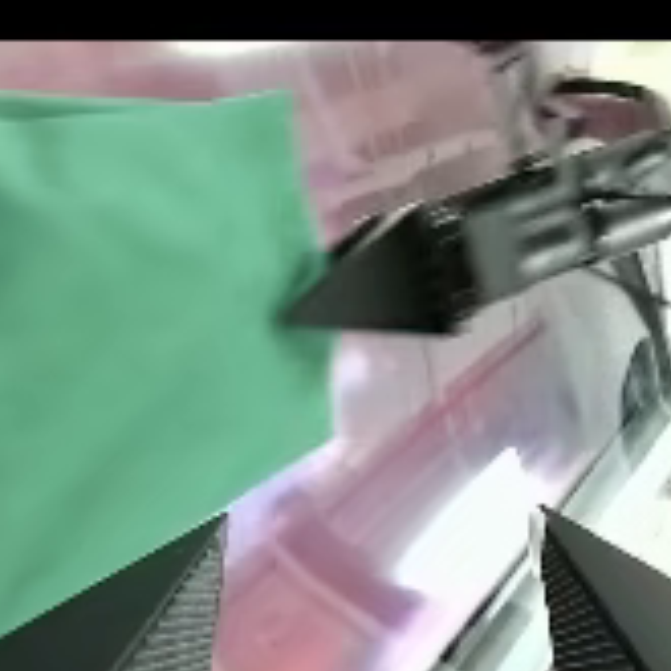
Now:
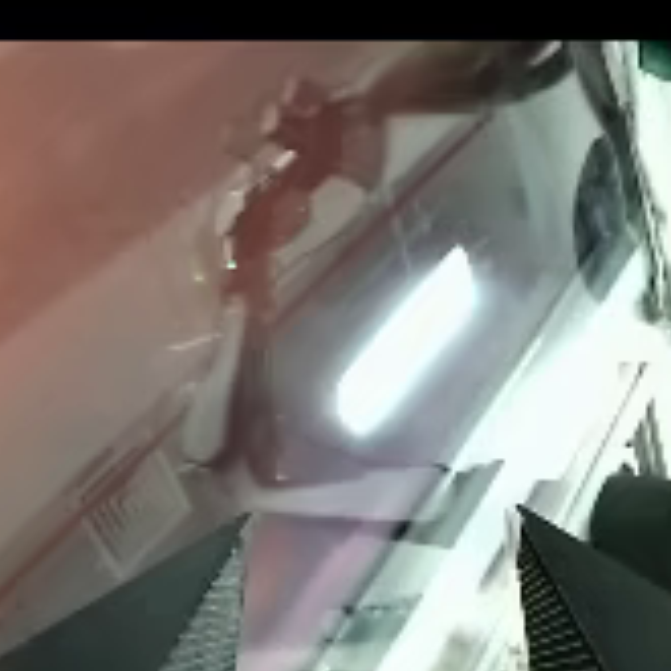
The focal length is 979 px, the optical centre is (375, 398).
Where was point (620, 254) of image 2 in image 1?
[656, 424]
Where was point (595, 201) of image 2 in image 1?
[631, 374]
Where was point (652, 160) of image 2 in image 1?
out of view
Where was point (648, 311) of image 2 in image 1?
out of view
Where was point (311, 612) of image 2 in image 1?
out of view
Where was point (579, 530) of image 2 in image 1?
out of view
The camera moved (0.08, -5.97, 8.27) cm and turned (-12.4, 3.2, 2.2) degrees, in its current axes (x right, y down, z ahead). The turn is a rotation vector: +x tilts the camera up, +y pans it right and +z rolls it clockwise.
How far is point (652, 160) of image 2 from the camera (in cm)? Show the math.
Same point in image 1: out of view, so can't triangulate
Depth by eye: about 82.6 cm
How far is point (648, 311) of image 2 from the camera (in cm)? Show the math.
Same point in image 1: out of view, so can't triangulate
Depth by eye: about 88.4 cm
